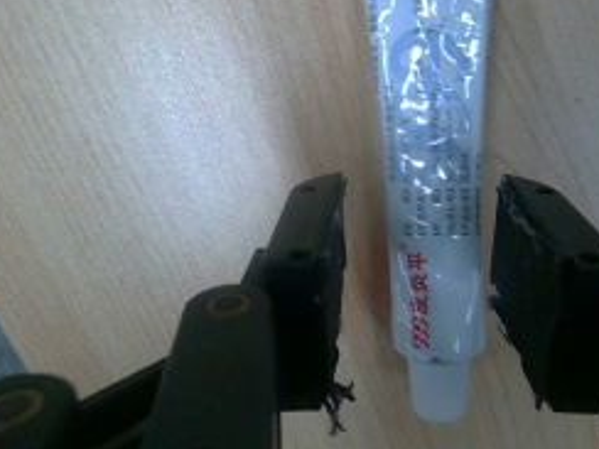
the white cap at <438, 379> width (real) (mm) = 13
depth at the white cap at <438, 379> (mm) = 121
